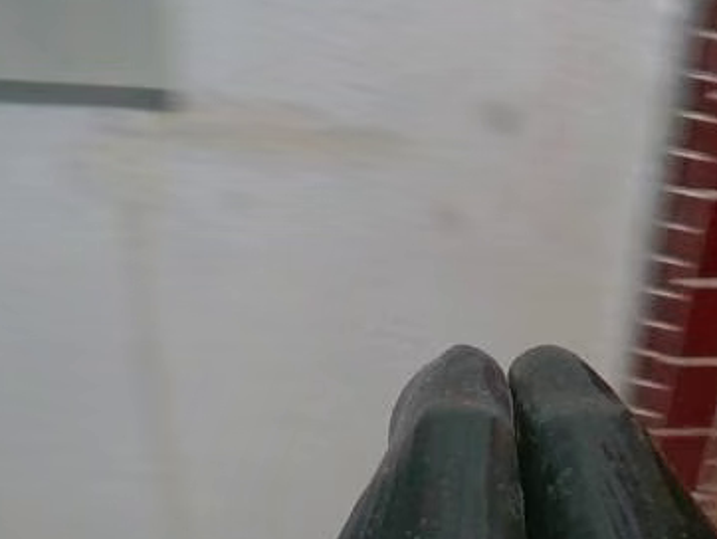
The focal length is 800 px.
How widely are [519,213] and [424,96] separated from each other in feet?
0.302

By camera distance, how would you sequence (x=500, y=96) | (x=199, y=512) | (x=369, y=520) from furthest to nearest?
(x=199, y=512) → (x=500, y=96) → (x=369, y=520)

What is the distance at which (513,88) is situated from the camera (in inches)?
18.46

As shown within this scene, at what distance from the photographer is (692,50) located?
445 millimetres

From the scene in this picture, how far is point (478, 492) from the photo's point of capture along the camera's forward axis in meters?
0.064

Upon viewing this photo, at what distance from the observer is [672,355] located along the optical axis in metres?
0.500

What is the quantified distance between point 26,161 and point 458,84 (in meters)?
0.254

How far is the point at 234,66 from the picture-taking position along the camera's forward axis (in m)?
0.466

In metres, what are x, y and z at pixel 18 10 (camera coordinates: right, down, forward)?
(-0.180, -0.137, 0.456)

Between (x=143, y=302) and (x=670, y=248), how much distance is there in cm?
32.9

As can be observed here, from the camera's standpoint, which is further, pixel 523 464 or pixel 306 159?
pixel 306 159

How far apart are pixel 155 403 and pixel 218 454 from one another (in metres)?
0.056

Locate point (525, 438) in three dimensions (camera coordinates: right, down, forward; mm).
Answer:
(16, 17, 76)

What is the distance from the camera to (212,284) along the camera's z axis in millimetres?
512

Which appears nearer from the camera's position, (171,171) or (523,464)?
(523,464)

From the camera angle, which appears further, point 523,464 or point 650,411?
point 650,411

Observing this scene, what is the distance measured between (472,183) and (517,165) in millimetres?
29

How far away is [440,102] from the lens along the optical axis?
0.472 metres

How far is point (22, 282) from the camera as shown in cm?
51.6

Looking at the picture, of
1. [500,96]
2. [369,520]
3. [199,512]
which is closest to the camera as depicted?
[369,520]

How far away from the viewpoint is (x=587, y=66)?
464 millimetres

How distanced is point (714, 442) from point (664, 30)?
0.273 m

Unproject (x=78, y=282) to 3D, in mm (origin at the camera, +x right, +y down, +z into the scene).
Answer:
(-173, 9, 514)
